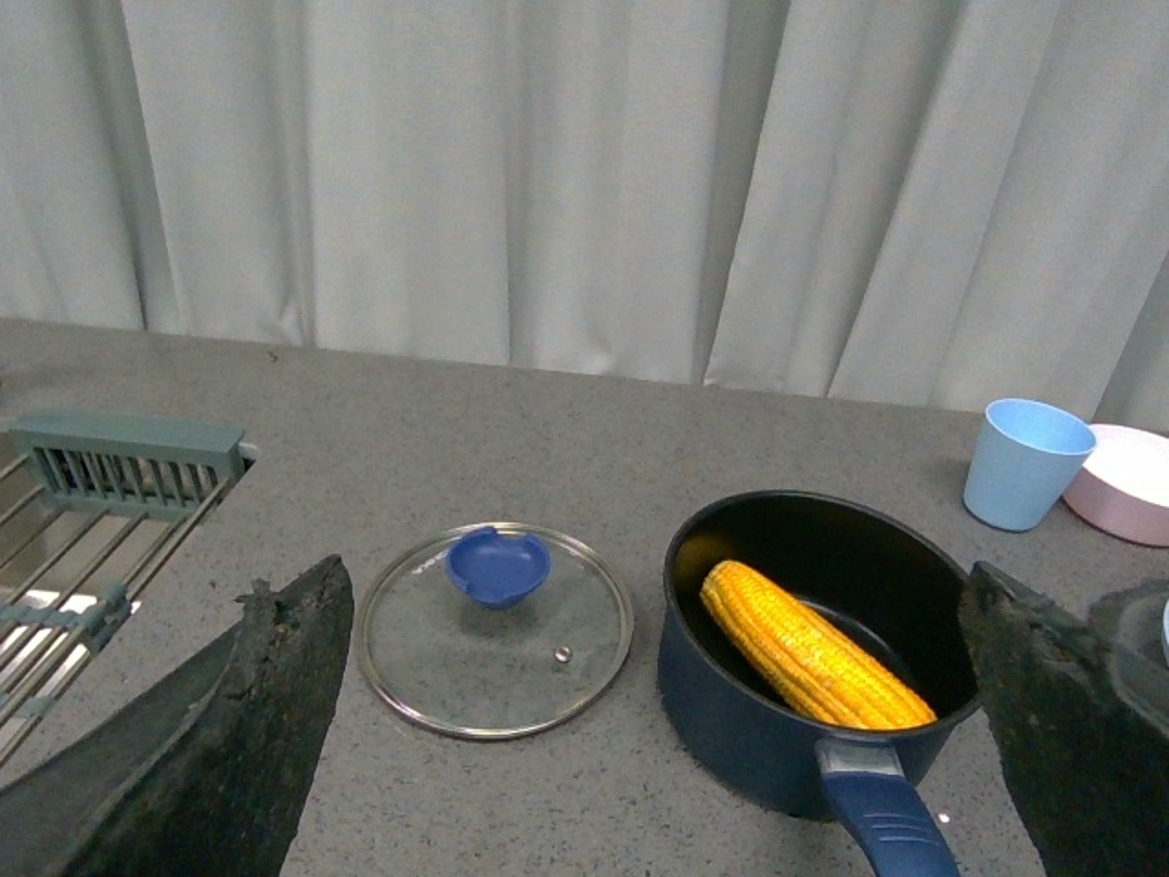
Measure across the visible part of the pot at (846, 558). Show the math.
True span ≈ 17.8 cm
Edge pixels: (808, 817), (830, 497)
Span in pixels = √((830 - 808)² + (817 - 497)²) = 321 px
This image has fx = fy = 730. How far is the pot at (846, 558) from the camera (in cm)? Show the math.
Depth = focal length · true span / span in pixels = 730 · 17.8 / 321 = 40.5 cm
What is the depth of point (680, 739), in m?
0.394
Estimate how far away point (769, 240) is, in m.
0.634
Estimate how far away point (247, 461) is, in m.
0.614
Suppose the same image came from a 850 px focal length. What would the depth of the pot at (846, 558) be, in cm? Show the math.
Depth = focal length · true span / span in pixels = 850 · 17.8 / 321 = 47.1 cm
